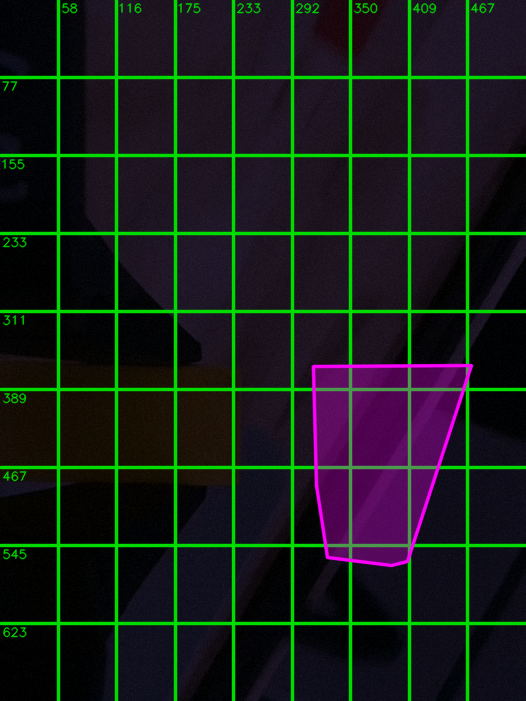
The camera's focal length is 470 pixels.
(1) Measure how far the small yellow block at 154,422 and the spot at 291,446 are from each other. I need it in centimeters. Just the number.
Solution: 19.5
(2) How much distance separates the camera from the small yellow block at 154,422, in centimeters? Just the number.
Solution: 9.6
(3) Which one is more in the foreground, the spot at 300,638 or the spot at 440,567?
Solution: spot at 300,638
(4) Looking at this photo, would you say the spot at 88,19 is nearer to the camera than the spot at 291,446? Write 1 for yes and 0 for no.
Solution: 1
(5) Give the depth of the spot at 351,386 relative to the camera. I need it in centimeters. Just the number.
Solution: 29.0
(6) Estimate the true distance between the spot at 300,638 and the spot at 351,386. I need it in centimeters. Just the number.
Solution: 14.5
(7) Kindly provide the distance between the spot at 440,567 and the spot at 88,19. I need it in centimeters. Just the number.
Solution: 151.2
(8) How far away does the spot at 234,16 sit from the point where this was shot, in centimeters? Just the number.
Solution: 24.1
